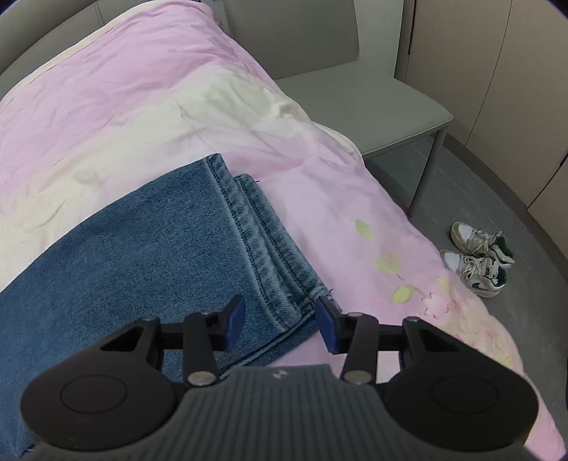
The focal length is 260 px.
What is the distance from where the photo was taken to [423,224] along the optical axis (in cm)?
90.1

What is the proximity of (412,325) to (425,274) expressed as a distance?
0.501ft

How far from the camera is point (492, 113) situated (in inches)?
30.17

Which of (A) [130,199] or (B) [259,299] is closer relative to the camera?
(B) [259,299]

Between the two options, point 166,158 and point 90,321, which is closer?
point 90,321

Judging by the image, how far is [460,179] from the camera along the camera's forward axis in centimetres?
100.3

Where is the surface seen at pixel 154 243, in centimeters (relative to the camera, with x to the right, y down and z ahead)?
(-11.0, 0.1, 21.7)

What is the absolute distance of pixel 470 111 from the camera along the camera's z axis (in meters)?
0.87

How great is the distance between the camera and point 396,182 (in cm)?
100.5

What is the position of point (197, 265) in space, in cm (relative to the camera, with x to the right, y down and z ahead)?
(-6.6, 1.9, 20.7)

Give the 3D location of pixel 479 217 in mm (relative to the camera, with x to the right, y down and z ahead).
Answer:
(840, -101, 894)

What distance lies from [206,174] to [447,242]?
0.93 m

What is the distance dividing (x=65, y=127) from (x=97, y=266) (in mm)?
345

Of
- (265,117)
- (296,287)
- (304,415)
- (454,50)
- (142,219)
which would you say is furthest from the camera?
(454,50)

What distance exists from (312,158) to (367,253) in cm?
13.0

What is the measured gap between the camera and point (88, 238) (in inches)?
8.71

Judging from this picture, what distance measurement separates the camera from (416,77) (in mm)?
1014

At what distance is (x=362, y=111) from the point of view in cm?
56.4

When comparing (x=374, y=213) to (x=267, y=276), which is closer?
(x=267, y=276)

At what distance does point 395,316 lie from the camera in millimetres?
182

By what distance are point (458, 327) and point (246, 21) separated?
0.78 metres

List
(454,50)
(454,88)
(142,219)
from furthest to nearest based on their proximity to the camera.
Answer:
(454,88) > (454,50) > (142,219)

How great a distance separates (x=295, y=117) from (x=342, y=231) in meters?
0.22
